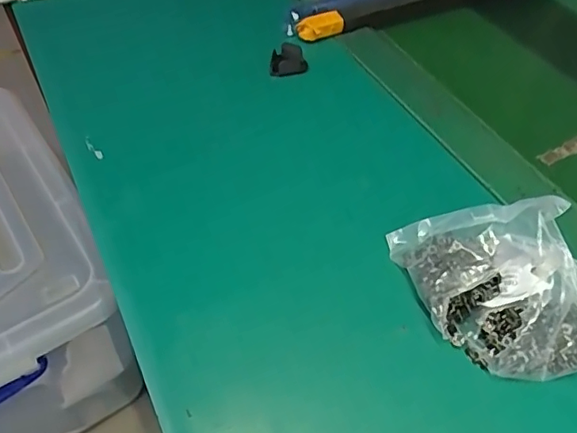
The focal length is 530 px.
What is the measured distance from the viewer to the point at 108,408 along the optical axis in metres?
1.044

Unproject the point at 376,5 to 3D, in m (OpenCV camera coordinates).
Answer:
(0.099, -0.238, 0.593)

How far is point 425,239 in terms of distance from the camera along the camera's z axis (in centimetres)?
38.5

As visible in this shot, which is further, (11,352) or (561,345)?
(11,352)

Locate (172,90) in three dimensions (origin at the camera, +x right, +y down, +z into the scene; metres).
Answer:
(-0.220, -0.239, 1.017)

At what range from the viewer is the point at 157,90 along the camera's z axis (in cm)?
100.0

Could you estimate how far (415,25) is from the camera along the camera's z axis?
25.57 inches

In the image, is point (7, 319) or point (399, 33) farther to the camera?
point (7, 319)

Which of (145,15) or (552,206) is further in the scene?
(145,15)

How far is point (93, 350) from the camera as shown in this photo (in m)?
0.951

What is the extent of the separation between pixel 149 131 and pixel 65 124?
0.527 feet

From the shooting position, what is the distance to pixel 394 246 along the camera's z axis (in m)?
0.396

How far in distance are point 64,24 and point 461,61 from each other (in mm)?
551

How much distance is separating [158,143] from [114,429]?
1.946ft

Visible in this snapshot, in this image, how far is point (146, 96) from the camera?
1.016m

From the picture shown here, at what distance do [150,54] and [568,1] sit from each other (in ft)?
2.104

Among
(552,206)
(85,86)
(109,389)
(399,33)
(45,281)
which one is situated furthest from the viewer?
(109,389)

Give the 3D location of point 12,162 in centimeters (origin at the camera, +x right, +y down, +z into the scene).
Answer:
(-54.5, -10.6, 107.4)

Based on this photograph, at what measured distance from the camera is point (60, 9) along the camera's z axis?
0.692 meters

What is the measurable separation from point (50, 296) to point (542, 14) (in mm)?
806

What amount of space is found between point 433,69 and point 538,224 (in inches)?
17.82

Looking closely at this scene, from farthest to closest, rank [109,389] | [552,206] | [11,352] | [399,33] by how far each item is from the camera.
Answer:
[109,389], [11,352], [399,33], [552,206]

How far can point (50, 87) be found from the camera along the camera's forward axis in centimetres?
91.2
